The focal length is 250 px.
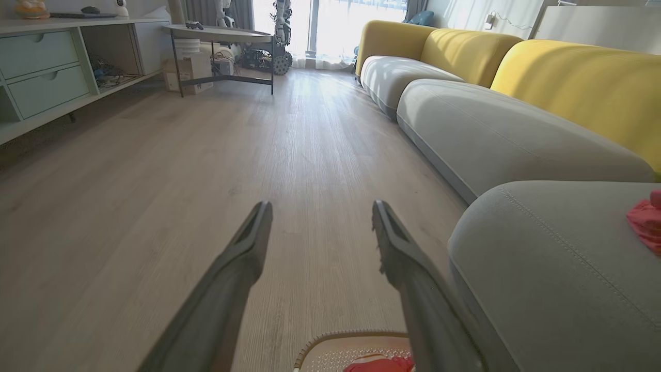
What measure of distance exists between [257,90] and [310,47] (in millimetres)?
1587

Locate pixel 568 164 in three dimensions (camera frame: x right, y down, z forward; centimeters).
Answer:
(70.6, -4.0, 72.1)

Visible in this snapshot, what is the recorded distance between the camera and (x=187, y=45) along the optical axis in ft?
5.674

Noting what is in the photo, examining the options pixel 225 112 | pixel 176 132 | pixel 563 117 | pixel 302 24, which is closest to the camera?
pixel 563 117

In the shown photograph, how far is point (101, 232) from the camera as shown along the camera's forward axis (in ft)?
2.402

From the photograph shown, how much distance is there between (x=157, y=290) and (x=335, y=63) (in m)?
3.332

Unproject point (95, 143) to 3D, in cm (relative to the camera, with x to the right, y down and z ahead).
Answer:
(-111.0, -16.3, 116.5)

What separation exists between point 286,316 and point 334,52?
350.1cm

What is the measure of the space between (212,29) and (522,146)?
2.094m

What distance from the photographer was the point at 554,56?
3.917 feet

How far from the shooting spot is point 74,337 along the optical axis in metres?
0.490

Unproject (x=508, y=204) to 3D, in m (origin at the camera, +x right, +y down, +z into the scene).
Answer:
(0.368, 0.055, 0.512)

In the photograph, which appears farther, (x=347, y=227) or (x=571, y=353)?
(x=347, y=227)

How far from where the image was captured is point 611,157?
76.1cm

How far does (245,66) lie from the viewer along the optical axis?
116.41 inches

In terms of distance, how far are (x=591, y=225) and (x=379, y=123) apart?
145.5cm

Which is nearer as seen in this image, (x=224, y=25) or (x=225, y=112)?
(x=225, y=112)

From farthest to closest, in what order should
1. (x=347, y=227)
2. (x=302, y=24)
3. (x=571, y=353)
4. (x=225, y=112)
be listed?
1. (x=302, y=24)
2. (x=225, y=112)
3. (x=347, y=227)
4. (x=571, y=353)

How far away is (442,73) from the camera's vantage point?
1.750 m

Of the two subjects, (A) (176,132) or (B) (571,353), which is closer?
(B) (571,353)

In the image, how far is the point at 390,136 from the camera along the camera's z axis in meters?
1.600

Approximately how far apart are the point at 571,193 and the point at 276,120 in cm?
147.9

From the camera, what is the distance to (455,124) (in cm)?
106.5
